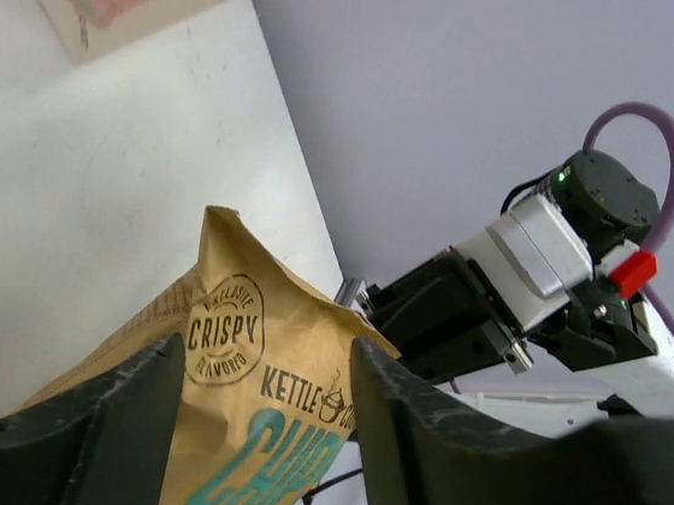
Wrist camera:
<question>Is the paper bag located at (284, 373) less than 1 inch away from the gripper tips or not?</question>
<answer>Nope</answer>
